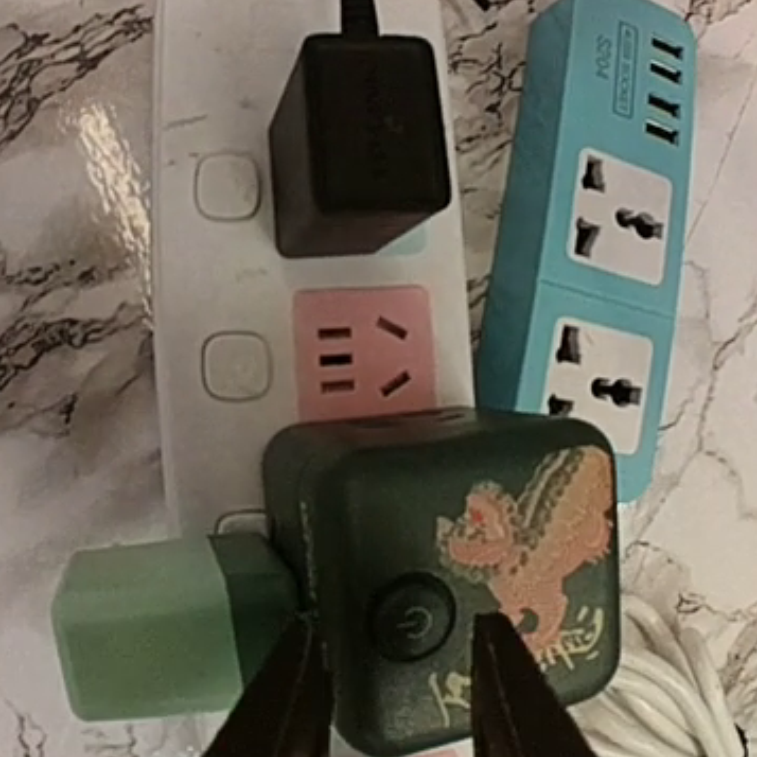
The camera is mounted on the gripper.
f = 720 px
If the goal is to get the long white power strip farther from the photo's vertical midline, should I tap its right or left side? Right
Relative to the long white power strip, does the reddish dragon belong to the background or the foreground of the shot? The foreground
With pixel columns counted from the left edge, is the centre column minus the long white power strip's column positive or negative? Positive
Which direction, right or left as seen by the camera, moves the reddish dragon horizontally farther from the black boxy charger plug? Right
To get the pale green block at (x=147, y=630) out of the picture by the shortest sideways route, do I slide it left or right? Left
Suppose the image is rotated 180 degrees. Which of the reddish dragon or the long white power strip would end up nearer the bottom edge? The long white power strip
